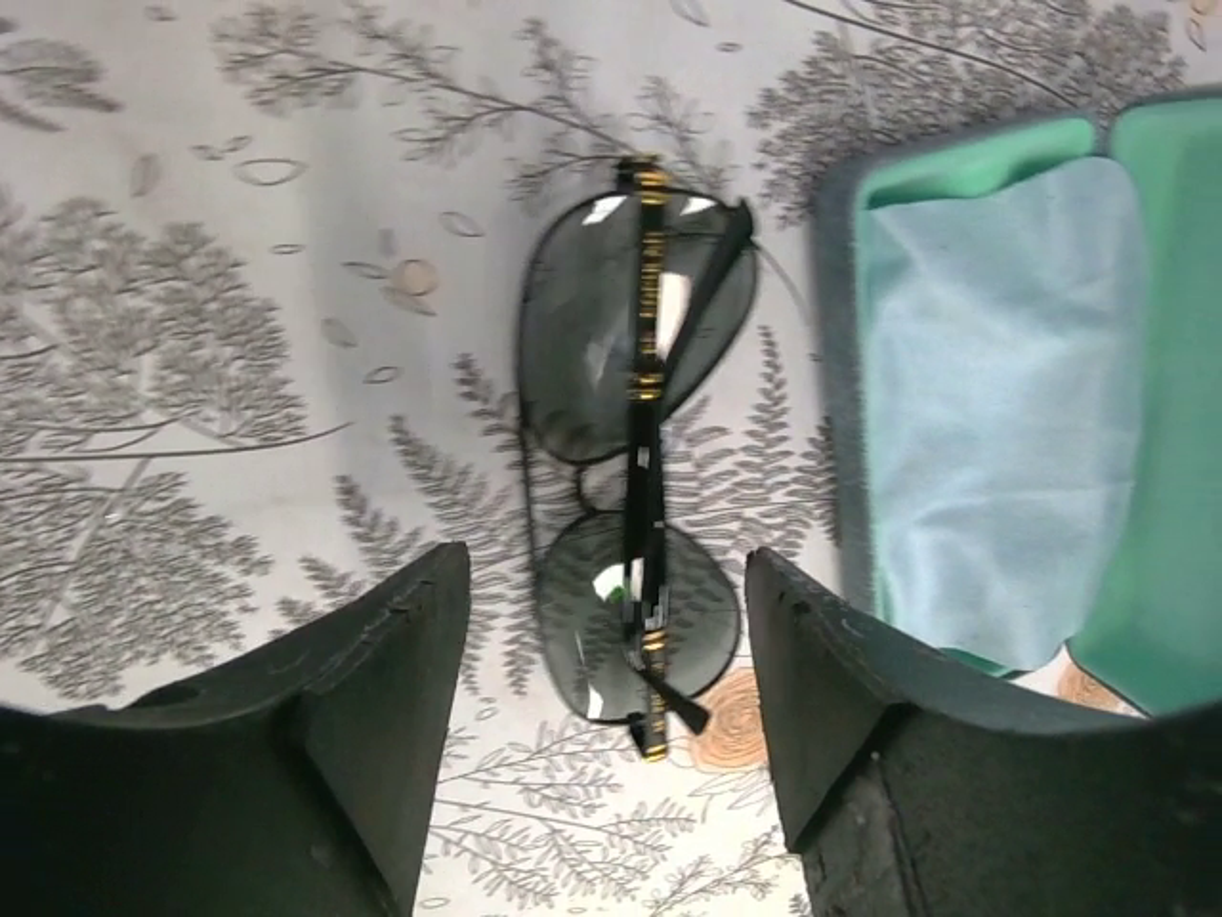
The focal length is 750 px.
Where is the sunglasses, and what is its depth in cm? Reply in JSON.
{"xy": [640, 440], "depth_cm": 16.7}
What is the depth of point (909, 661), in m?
0.087
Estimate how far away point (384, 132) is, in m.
0.140
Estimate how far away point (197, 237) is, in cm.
13.8
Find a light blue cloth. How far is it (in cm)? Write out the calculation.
Pixel: (974, 383)
Opposite edges: (866, 420), (1139, 412)
Apparent size = √((1139 - 866)² + (420 - 412)²) = 273 px
True size ≈ 7.1 cm
Distance from the camera = focal length × true size / apparent size = 750 × 7.1 / 273 = 19.5 cm
